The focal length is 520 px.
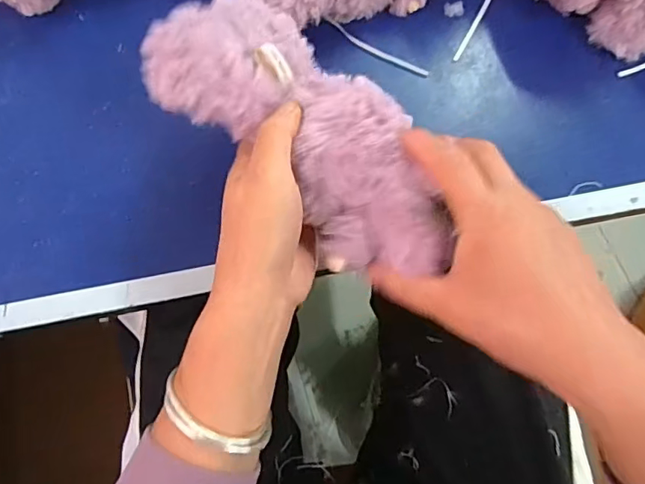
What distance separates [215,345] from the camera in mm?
282

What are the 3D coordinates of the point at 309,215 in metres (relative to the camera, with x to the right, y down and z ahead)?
(-0.011, -0.016, 0.317)

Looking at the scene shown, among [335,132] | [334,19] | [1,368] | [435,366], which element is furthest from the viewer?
[1,368]

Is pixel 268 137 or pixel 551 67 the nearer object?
pixel 268 137

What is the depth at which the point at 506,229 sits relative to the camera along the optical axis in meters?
0.28

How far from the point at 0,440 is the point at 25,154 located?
574 millimetres

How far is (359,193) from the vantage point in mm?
312

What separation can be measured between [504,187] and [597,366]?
0.319 ft

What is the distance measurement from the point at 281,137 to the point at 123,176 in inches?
6.52

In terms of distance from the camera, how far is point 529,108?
0.44 meters

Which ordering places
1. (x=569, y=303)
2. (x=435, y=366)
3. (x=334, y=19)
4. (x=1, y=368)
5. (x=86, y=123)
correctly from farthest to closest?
(x=1, y=368) > (x=435, y=366) > (x=334, y=19) > (x=86, y=123) > (x=569, y=303)

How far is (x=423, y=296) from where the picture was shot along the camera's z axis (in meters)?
0.30

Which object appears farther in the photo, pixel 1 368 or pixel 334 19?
pixel 1 368

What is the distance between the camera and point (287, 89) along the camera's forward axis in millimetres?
323

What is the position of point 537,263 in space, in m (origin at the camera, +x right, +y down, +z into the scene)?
(0.102, 0.010, 0.277)

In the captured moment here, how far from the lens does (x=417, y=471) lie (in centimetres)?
48.5

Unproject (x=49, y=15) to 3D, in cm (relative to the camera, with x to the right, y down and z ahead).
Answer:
(-24.6, -20.4, 42.4)

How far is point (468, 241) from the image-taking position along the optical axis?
28.8 centimetres

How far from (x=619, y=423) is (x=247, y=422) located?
18.3 centimetres

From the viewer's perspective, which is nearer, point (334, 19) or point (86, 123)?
point (86, 123)

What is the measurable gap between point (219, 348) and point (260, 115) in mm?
139

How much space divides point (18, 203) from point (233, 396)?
0.764 ft

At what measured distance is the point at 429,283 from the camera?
30.3cm
